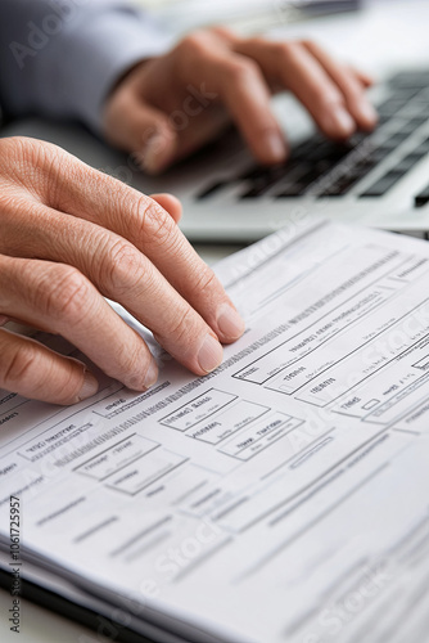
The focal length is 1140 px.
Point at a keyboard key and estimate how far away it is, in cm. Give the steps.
Pixel: (383, 184)
Opposite edges: (360, 197), (402, 171)
Apparent size = √((402 − 360)² + (197 − 171)²) = 49 px
True size ≈ 2.2 cm
Depth = focal length × true size ÷ apparent size = 1140 × 2.2 ÷ 49 = 51.2 cm
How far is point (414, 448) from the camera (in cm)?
35.7
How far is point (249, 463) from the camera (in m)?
0.363
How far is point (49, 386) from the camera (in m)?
0.396
